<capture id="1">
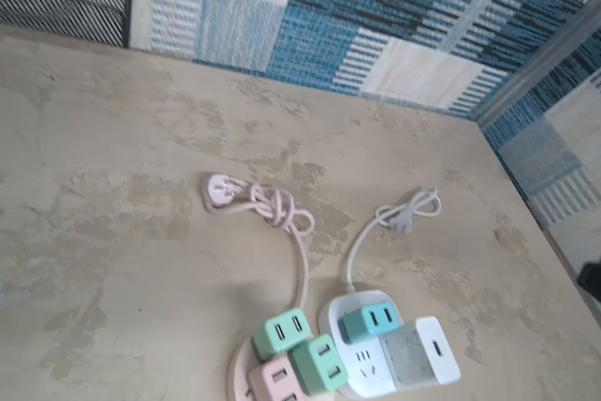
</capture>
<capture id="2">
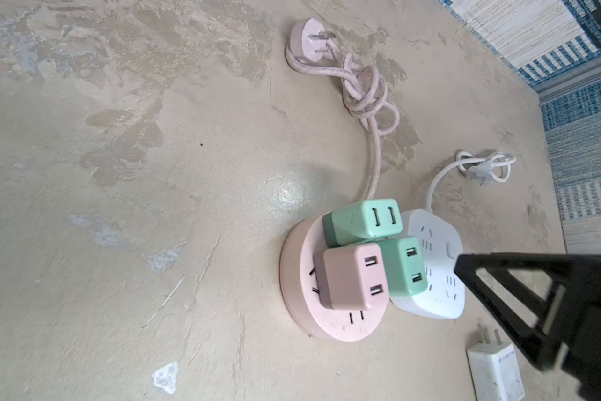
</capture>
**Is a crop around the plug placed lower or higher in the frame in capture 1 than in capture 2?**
Lower

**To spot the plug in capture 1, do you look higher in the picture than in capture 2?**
No

